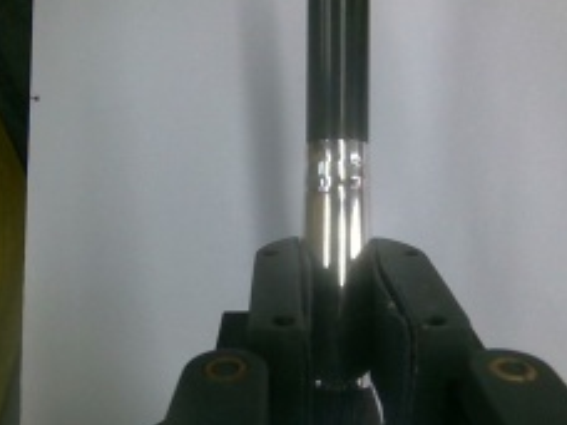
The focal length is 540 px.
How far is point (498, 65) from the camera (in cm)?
17.9
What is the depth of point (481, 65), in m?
0.18
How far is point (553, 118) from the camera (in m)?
0.17
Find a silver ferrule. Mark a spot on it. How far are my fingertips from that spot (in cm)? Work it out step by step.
Where the fingertips would meet: pixel (331, 281), depth ≈ 11.2 cm
Silver ferrule: pixel (336, 180), depth ≈ 8.3 cm
Forward = object depth − fingertip depth = 8.3 − 11.2 = -2.9 cm
Right of the fingertips ≈ -0.1 cm
Down from the fingertips ≈ -1.7 cm
Total distance = √(forward² + right² + down²) = √((-2.9)² + (-0.1)² + (-1.7)²) = 3.4 cm
